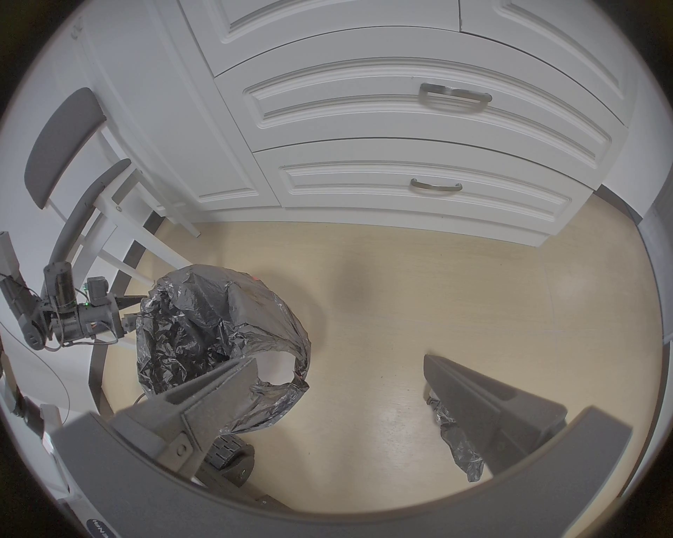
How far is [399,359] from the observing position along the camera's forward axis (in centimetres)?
34.8

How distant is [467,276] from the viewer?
39.7cm

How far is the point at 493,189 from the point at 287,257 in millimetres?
545

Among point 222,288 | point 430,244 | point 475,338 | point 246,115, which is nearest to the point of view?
point 222,288

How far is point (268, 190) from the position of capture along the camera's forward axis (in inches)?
17.91

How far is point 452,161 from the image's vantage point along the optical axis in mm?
274

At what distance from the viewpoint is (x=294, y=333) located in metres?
0.230

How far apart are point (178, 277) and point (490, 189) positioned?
60.1cm

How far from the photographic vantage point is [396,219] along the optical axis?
0.473 metres

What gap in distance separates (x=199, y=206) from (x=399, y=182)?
2.302ft

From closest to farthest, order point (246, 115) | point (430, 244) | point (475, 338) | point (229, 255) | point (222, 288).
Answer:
point (222, 288)
point (246, 115)
point (475, 338)
point (430, 244)
point (229, 255)

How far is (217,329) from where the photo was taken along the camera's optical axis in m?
0.265

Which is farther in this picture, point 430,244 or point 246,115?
point 430,244

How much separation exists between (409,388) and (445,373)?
331 millimetres

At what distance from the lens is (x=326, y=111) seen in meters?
0.250

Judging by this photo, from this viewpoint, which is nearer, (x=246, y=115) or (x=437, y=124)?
(x=437, y=124)

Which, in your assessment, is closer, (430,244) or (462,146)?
(462,146)

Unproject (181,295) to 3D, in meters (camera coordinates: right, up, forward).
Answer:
(-0.241, -0.041, 0.229)

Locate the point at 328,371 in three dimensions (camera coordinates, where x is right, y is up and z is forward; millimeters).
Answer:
(-16, -223, 362)

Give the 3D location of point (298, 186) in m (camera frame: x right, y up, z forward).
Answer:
(-0.094, 0.208, 0.427)

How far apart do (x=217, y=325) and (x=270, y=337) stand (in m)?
0.142

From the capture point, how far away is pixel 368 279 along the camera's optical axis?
0.446m

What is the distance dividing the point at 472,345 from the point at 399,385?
183 millimetres
